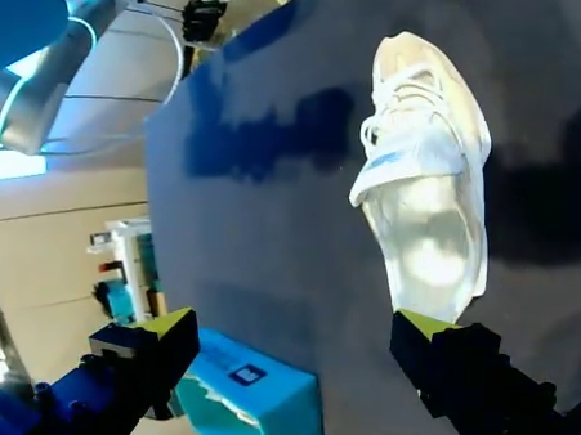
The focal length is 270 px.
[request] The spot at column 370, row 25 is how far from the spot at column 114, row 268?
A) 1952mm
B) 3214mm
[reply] A
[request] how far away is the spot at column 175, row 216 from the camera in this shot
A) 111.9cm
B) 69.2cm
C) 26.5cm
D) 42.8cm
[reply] B
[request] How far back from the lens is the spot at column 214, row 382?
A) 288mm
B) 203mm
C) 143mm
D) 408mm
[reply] D
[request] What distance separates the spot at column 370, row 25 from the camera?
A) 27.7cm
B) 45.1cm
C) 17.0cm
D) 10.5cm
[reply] A
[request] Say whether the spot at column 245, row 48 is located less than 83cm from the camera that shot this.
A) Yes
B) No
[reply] A
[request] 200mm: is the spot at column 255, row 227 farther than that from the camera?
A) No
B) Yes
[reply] B
